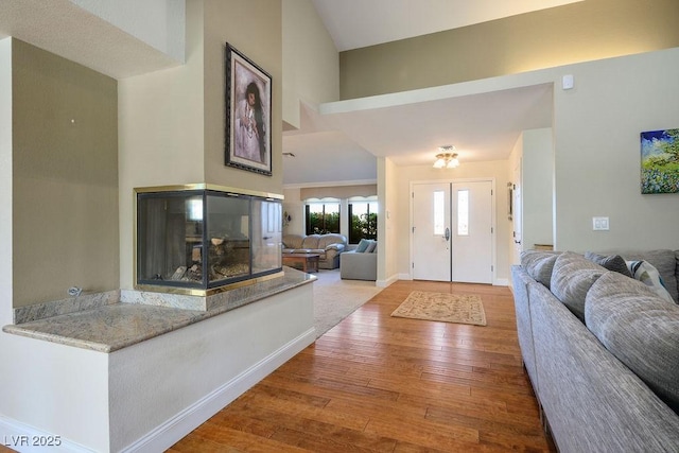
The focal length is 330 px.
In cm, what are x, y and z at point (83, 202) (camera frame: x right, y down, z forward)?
(-150, -14, 195)

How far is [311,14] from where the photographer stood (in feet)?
12.0

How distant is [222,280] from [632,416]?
195 centimetres

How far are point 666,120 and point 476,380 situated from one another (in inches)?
100

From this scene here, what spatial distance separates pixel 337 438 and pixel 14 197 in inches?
79.2

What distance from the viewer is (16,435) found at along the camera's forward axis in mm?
1632

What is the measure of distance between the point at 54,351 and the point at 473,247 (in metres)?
5.84

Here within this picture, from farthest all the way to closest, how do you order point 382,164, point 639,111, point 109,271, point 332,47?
1. point 382,164
2. point 332,47
3. point 639,111
4. point 109,271

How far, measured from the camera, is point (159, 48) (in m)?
1.90

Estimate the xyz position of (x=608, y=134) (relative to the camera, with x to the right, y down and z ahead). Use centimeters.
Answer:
(222, -76, 274)

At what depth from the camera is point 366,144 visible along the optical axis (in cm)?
487

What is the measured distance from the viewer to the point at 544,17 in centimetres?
350

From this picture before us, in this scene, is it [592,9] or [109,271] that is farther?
[592,9]

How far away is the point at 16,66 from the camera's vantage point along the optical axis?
164cm

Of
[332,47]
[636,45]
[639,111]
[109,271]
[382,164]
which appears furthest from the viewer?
[382,164]

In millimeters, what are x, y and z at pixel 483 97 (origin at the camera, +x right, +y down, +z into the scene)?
(1340, -1206, 3090)

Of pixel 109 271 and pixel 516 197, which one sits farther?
pixel 516 197

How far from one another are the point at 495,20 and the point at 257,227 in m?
3.54

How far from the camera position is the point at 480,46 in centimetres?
381

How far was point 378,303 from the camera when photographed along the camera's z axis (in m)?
4.52

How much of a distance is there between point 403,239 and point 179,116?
5.05 m

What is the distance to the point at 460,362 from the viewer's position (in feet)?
8.57

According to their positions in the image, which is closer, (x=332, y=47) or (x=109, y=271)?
(x=109, y=271)
